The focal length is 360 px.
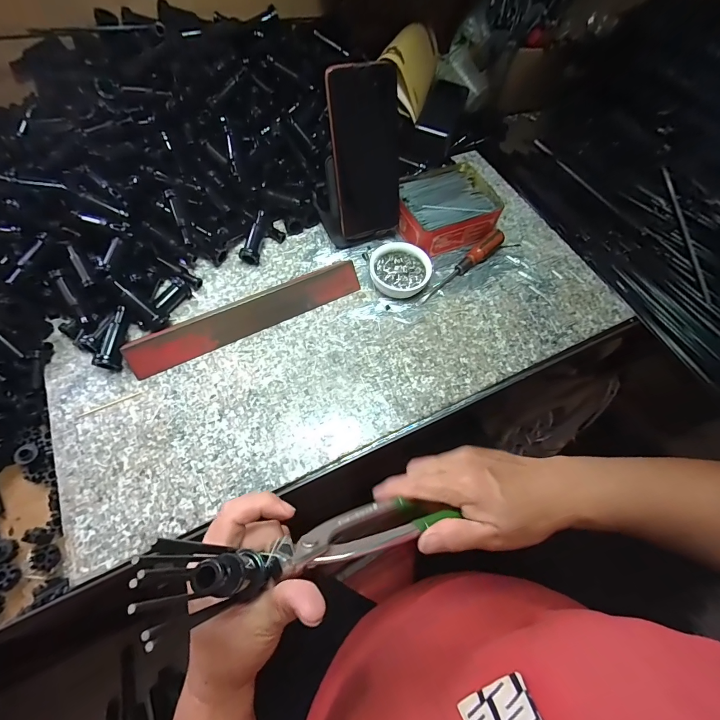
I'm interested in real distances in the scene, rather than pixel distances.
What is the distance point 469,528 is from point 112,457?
1.051 ft

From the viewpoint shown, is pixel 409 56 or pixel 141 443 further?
pixel 409 56

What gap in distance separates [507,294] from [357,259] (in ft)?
0.640

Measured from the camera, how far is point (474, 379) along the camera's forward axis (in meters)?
0.392

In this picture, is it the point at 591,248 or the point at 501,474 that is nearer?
the point at 501,474

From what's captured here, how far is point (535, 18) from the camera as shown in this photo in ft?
1.836

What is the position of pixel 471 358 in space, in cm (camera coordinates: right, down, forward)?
(12.6, -0.1, 40.5)

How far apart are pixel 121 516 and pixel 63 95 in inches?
19.07

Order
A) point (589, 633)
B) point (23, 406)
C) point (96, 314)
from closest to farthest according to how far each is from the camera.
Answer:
point (589, 633), point (23, 406), point (96, 314)

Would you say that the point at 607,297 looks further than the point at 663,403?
No

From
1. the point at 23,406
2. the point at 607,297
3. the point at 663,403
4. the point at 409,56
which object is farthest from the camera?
the point at 663,403

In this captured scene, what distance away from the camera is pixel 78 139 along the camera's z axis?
41.9 cm

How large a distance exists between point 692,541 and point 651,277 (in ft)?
1.100

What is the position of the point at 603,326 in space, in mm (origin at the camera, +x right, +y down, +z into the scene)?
(296, -40, 435)

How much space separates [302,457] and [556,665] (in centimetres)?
23.3

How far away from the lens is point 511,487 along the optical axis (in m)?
0.268

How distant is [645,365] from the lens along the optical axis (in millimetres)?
949

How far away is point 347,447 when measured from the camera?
34.9 cm

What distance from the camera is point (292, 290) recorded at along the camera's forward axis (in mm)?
411

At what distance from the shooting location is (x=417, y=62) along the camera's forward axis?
538 millimetres

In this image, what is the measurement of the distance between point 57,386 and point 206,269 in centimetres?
19.9

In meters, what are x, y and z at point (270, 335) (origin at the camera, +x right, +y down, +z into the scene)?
(-0.101, -0.027, 0.403)

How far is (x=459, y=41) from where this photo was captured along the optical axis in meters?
0.621
